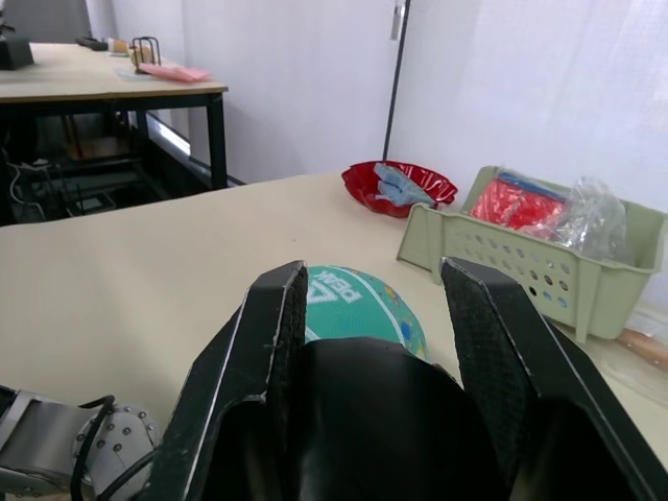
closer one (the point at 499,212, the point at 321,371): The point at 321,371
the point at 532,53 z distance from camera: 0.798 m
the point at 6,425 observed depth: 0.271 m
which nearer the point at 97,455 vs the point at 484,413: The point at 484,413
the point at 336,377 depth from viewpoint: 0.074 m
